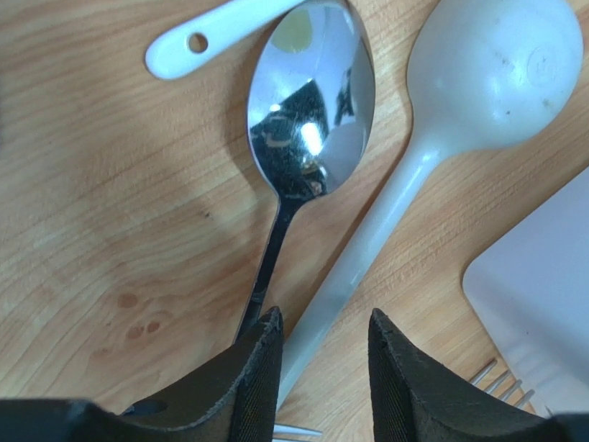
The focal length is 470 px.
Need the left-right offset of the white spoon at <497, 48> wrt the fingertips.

Something like 0.042 m to the right.

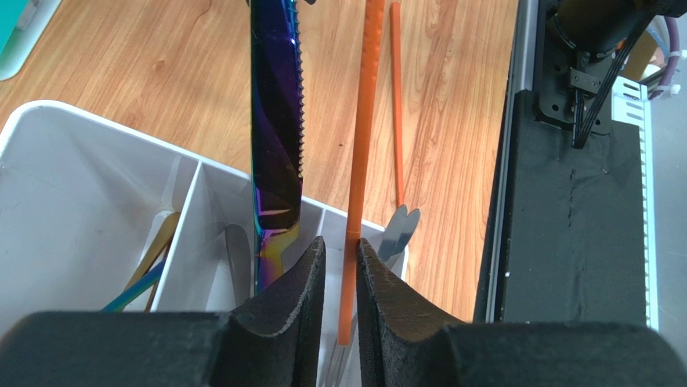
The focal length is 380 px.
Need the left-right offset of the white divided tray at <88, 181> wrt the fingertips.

Something like 0.100 m to the left.

